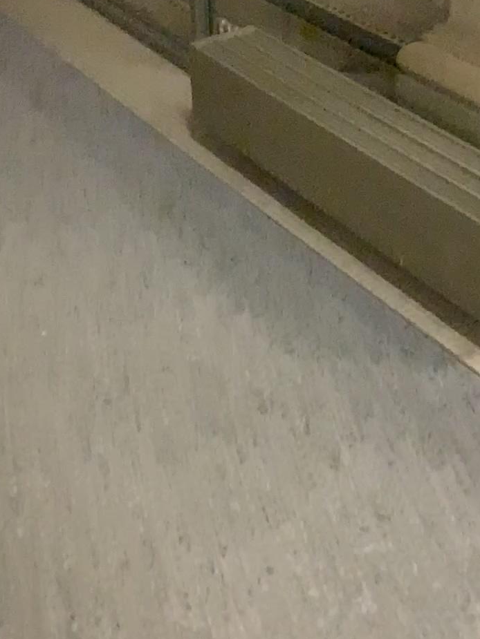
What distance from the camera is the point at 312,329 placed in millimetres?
2255

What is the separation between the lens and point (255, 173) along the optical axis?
274cm

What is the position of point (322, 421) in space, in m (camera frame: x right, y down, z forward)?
(0.15, 0.19, 2.02)

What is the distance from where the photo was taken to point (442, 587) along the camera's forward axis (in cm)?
169

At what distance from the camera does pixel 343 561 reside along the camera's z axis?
1739 millimetres

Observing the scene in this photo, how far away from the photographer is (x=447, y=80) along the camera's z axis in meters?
2.90

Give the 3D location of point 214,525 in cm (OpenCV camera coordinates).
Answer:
(-4, 34, 181)

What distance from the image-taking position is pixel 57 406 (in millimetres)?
2073

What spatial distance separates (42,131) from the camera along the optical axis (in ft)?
9.95

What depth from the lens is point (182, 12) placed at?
3199mm

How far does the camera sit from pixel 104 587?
171 cm

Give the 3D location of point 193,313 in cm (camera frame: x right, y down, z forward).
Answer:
(-10, -1, 231)

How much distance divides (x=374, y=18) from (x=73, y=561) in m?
2.53
